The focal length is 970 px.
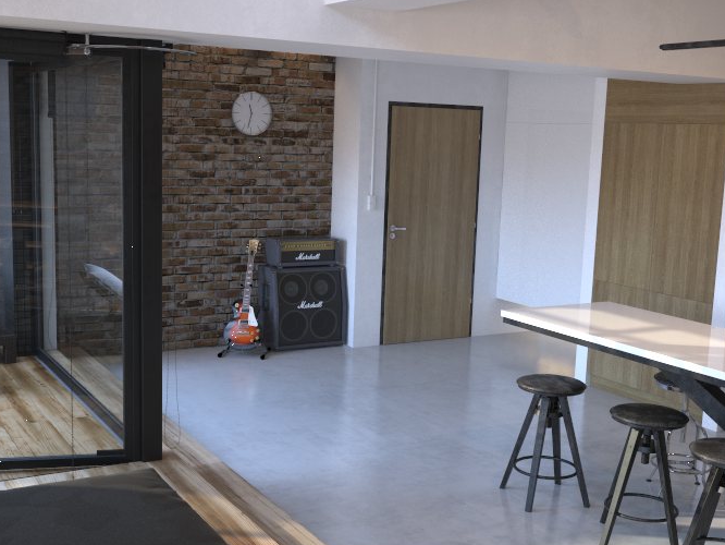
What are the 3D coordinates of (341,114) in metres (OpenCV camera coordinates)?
(-0.18, -1.37, 8.43)

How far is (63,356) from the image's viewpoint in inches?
184

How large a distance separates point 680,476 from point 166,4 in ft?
12.3

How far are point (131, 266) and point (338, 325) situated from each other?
3891 mm

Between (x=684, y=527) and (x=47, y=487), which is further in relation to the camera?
(x=684, y=527)

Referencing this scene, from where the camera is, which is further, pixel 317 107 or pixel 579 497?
pixel 317 107

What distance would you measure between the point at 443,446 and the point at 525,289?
323cm

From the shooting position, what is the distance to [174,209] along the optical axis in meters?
7.92

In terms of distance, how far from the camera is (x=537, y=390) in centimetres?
482

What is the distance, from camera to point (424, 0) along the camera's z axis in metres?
4.13

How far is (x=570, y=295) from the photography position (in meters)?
8.25

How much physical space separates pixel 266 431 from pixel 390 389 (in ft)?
4.42

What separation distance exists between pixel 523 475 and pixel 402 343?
336 centimetres

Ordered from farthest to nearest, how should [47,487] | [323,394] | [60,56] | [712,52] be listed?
1. [323,394]
2. [712,52]
3. [60,56]
4. [47,487]

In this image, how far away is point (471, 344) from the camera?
28.5 ft

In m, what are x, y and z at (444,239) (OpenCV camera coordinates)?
(0.74, -0.30, 8.74)

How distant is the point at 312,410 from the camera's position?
6495 millimetres

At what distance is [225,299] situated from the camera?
826cm

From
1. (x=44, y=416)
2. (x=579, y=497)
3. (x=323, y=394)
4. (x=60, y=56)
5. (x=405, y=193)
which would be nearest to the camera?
(x=60, y=56)

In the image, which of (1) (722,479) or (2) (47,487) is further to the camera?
(1) (722,479)

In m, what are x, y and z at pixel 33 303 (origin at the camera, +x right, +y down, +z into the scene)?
(-1.57, 0.15, 4.62)

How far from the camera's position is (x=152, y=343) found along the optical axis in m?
4.74

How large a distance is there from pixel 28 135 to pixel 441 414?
329 cm
